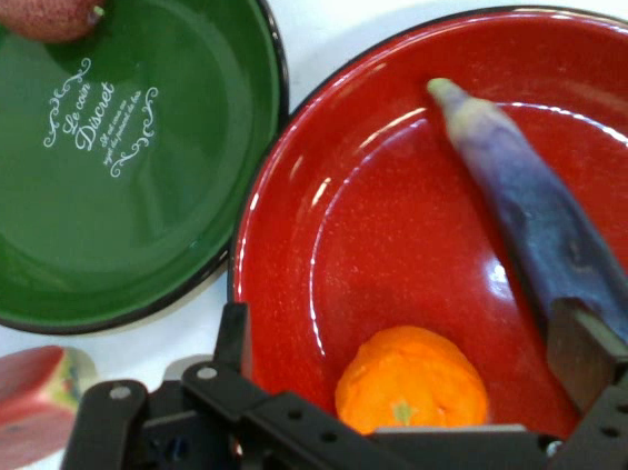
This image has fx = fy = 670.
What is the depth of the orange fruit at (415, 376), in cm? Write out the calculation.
Actual span ≈ 5.9 cm
Opposite edges: (336, 383), (478, 372)
Span in pixels = √((478 - 336)² + (383 - 372)²) = 142 px
Distance from the camera = focal length × actual span / span in pixels = 670 × 5.9 / 142 = 27.8 cm
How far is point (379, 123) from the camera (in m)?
0.333
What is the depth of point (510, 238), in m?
0.296
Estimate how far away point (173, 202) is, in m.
0.355
